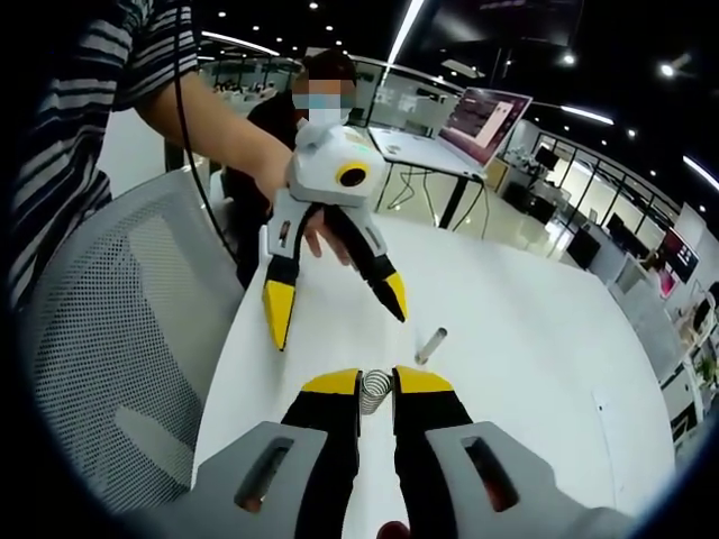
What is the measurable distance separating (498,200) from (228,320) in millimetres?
4908

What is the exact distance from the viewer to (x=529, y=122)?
3988 mm

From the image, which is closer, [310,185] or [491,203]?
[310,185]

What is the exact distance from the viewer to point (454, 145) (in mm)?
607

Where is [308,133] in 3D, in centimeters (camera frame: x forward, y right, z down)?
(16.5, -4.9, -10.7)

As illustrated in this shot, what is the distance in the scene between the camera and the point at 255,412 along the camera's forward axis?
0.17 meters

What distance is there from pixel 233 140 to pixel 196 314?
7.61 inches

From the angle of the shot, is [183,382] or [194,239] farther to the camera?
[194,239]

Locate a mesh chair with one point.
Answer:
[100,338]

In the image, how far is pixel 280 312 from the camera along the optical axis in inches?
6.17

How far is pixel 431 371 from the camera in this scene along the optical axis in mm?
254

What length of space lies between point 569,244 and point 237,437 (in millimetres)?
5053

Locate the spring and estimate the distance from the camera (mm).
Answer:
(375, 385), 114 mm

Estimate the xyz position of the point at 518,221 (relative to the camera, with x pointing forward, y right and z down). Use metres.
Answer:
(3.568, 2.634, -0.795)

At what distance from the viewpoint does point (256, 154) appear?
0.21m

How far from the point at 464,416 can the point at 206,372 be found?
25.6 cm

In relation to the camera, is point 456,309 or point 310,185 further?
point 456,309

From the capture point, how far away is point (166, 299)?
0.16 meters

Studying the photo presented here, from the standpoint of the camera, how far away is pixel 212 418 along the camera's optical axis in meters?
0.15
